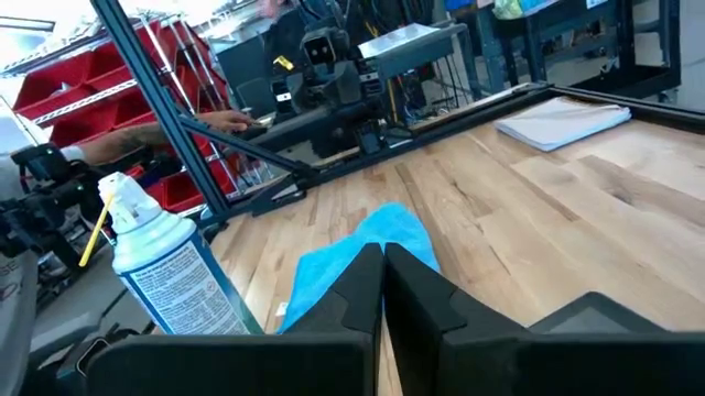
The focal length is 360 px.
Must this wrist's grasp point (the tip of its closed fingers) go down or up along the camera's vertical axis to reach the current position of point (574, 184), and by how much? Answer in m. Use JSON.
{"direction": "up", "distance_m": 0.036}

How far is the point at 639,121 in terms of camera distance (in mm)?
513

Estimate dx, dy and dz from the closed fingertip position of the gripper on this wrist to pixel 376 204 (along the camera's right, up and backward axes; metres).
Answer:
(0.028, 0.010, -0.481)

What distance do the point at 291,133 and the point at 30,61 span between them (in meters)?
2.111

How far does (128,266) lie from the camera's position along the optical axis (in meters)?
0.249

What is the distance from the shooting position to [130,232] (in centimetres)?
25.4

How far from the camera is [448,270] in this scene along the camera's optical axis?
374 mm

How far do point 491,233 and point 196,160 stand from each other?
24.11 inches

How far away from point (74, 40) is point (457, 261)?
2733mm

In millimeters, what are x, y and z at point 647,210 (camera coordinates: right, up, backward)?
(288, -11, -345)

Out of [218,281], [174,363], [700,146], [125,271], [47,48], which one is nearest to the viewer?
[174,363]

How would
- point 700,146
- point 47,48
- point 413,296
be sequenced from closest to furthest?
point 413,296 → point 700,146 → point 47,48

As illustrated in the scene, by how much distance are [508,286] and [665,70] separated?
3027mm

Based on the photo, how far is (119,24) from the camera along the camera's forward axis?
626mm

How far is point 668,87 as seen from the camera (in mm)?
2428

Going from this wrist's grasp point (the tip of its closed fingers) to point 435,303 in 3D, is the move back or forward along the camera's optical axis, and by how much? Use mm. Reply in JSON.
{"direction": "back", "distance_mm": 42}

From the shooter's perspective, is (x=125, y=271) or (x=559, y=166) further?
(x=559, y=166)

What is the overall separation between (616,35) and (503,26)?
782 mm

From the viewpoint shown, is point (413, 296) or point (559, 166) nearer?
point (413, 296)

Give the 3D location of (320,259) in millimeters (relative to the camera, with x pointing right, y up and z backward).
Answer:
(-42, -77, -454)

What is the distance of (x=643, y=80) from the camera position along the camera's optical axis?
240.1 centimetres

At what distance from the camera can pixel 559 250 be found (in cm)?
34.2

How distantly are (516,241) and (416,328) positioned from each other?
34.7 cm

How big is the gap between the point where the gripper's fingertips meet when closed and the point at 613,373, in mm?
76

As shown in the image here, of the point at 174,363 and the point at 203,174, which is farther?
the point at 203,174

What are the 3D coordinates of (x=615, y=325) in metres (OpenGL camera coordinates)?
(0.188, -0.090, -0.252)

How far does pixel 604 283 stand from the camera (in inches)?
11.37
